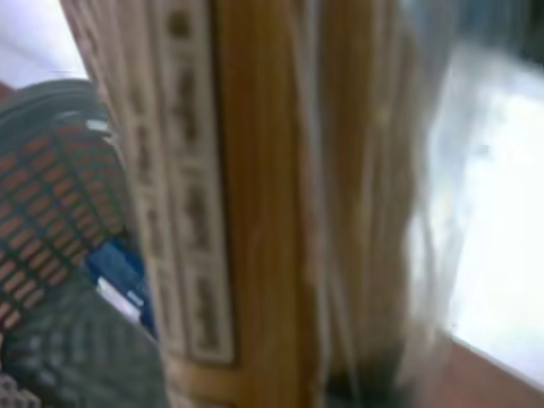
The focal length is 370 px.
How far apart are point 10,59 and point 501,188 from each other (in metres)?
0.847

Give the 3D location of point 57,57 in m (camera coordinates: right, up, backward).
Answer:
(-0.350, 0.241, -0.631)

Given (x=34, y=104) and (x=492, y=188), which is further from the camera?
(x=34, y=104)

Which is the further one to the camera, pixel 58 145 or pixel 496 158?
pixel 58 145

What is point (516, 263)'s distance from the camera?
1.280 feet

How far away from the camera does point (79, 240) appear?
496mm

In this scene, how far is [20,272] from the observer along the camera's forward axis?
1.490ft

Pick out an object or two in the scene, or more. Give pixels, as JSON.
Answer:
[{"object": "tall packet", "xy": [274, 204]}]

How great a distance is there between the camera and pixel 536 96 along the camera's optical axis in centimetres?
28.1

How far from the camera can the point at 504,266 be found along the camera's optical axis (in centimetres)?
40.3

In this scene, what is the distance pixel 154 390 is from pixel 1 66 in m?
0.704

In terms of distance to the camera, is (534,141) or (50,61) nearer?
(534,141)

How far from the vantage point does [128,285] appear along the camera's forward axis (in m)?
0.457

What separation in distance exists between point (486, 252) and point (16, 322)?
0.572 m

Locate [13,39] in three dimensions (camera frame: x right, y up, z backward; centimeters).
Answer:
(-44.4, 28.4, -66.9)

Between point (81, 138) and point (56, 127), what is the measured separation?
29 millimetres

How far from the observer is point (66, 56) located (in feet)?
2.014

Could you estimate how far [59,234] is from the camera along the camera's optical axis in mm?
470
